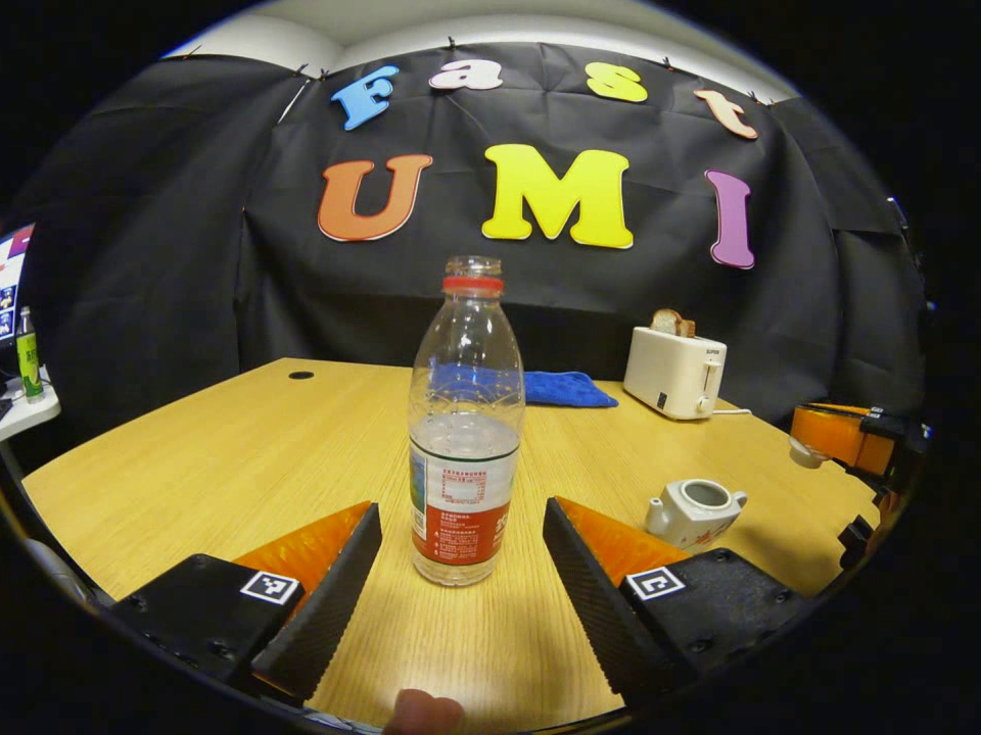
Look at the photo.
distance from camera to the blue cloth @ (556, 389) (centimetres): 54.7
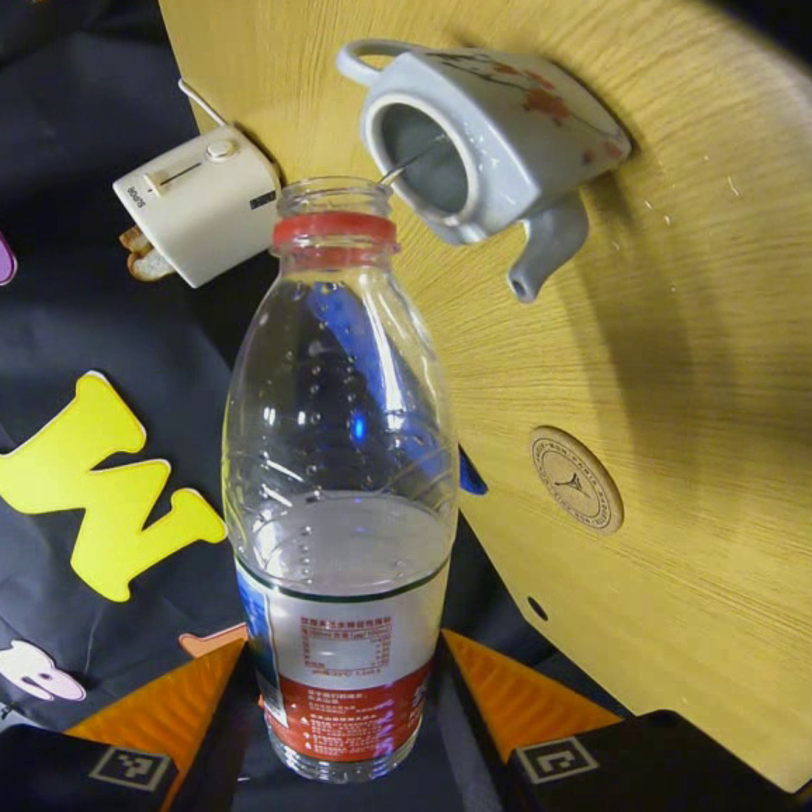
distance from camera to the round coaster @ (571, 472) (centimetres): 30.6
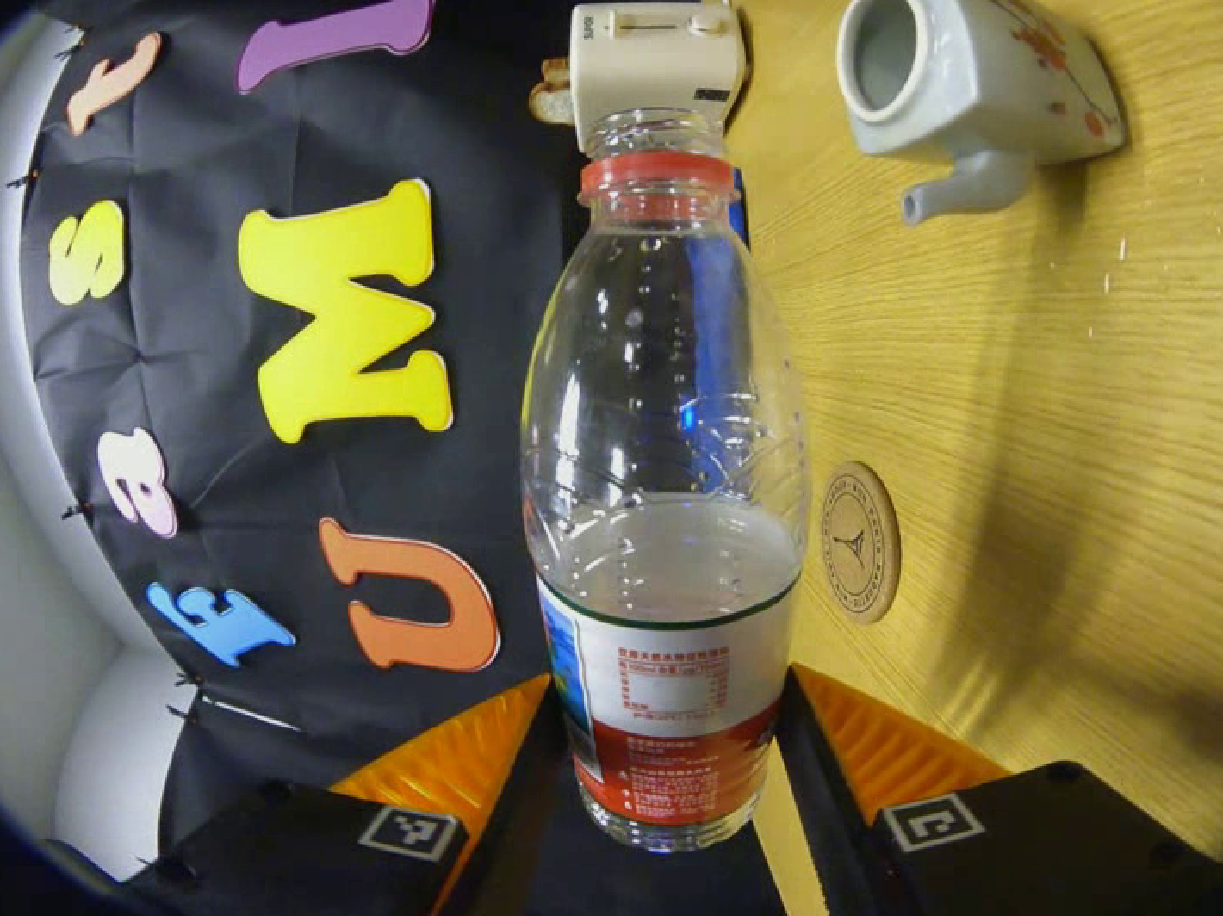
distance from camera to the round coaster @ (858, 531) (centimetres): 29.6
